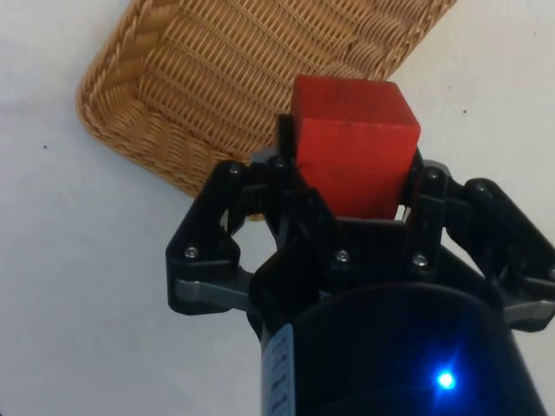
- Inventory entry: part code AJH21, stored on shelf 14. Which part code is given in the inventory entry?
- The part code given is AJH21.
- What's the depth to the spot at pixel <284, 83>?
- 45.5 cm.
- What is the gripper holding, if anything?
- The gripper is holding a red cube between its fingers.
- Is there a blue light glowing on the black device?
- Yes, a bright blue light.
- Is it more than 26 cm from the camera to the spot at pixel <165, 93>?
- Yep.
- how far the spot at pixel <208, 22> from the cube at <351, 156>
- 28.7 cm.
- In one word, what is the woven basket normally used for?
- Storage
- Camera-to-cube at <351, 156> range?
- 19.3 cm.
